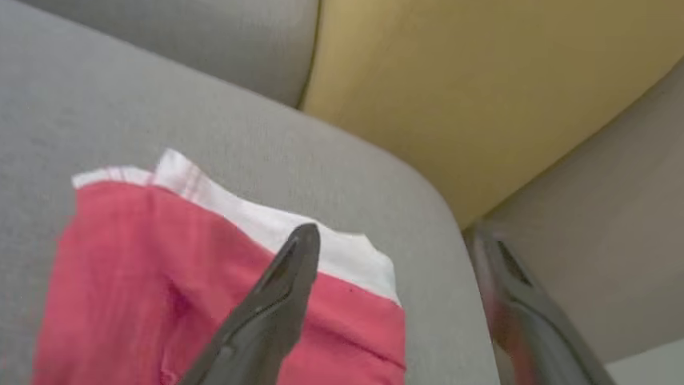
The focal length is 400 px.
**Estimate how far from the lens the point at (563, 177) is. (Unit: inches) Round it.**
19 in

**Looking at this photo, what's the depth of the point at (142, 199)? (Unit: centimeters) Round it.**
17 cm

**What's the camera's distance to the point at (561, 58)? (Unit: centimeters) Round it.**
36 cm

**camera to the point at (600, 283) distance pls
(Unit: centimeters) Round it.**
41 cm

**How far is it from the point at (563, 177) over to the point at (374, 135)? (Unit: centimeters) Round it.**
25 cm

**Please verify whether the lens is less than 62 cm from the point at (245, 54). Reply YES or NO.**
YES

